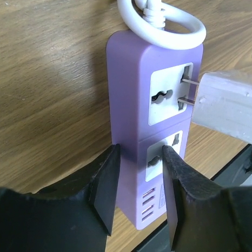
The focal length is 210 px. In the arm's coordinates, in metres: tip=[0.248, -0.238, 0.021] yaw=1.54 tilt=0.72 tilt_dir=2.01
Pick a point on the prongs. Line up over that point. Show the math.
Prongs: pixel (191, 82)
Going straight down, the gripper lands at: (140, 148)
Offset right in the picture ≈ 0.029 m
Offset up in the picture ≈ 0.047 m
Picture right, in the arm's axes = (cos(yaw), sin(yaw)) = (cos(1.54), sin(1.54)) = (0.031, 1.000)
Picture up, in the arm's axes = (-sin(yaw), cos(yaw)) = (-1.000, 0.031)
Move = offset right · picture right + offset up · picture up = 0.029 · (0.031, 1.000) + 0.047 · (-1.000, 0.031) = (-0.046, 0.030) m
Goal = tip + move = (0.248, -0.238) + (-0.046, 0.030) = (0.202, -0.208) m
Length of the move = √((-0.046)² + 0.030²) = 0.055 m
Lined up before moving (within 0.02 m)? 0.055 ≥ 0.02, so no
